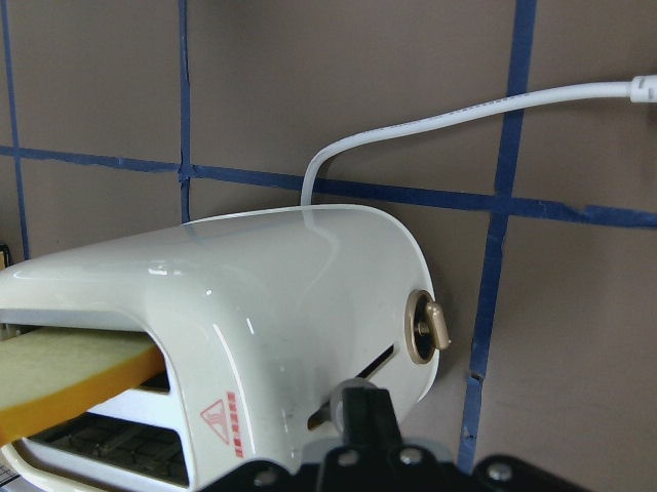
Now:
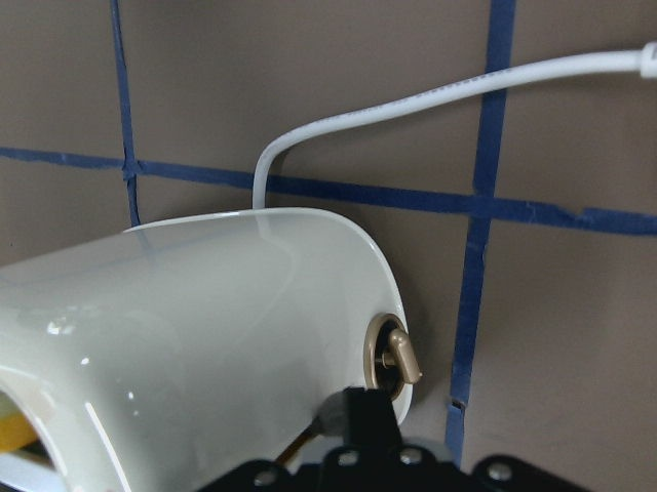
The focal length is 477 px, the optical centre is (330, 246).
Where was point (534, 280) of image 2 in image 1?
[544, 266]
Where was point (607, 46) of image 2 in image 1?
[604, 77]
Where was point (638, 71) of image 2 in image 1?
[628, 97]
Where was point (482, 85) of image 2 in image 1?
[504, 105]
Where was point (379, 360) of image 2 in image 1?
[416, 328]
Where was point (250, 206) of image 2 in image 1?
[299, 203]
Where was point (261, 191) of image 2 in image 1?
[309, 191]
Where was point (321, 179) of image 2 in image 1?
[362, 182]
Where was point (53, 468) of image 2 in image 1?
[168, 390]
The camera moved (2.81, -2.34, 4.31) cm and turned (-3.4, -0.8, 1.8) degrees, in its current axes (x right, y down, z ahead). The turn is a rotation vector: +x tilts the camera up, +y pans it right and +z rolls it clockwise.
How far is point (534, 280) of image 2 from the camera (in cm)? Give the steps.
Match in image 1: (544, 266)
Lens distortion: small
Corrected for the turn = (544, 266) rotated by (3.4, 0.8, -1.8) degrees = (552, 231)
Parallax in y = 231 - 280 = -49 px
Pixels from centre = 231 - 246 = -15 px
Depth = (focal length * move down - pixels from centre * move ahead) / parallax = (477 * (-2.34) - (-15) * 4.31) / (-49) = (-1116.18 - (-64.65)) / (-49) = -1051.53 / (-49) = 21.5 cm
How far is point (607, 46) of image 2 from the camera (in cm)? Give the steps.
Match in image 1: (604, 77)
Lens distortion: small
Corrected for the turn = (604, 77) rotated by (3.4, 0.8, -1.8) degrees = (614, 34)
Parallax in y = 34 - 46 = -12 px
Pixels from centre = 34 - 246 = -212 px
Depth = (focal length * move down - pixels from centre * move ahead) / parallax = (477 * (-2.34) - (-212) * 4.31) / (-12) = (-1116.18 - (-913.72)) / (-12) = -202.46 / (-12) = 16.9 cm
